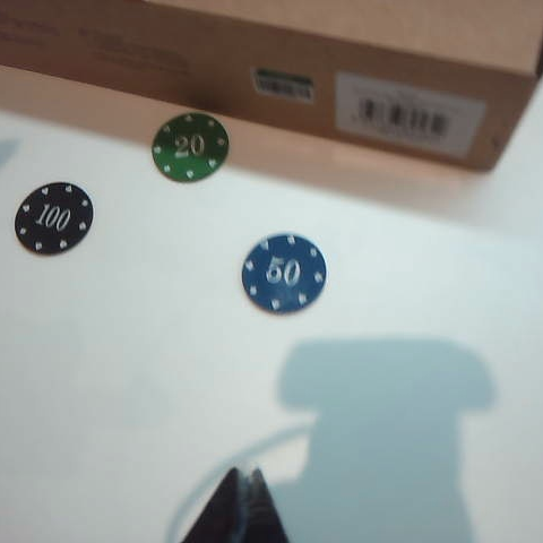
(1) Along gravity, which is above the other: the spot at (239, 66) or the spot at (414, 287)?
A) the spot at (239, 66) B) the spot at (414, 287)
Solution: A)
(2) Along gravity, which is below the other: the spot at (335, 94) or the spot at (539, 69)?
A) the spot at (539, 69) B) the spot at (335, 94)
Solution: B)
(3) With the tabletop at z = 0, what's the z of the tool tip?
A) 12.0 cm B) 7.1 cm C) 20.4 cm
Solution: A)
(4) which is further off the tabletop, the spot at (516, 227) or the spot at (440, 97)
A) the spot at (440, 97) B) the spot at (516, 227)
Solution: A)
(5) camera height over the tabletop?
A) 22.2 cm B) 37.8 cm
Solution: A)
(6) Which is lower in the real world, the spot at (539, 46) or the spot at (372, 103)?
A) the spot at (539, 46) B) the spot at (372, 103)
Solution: B)
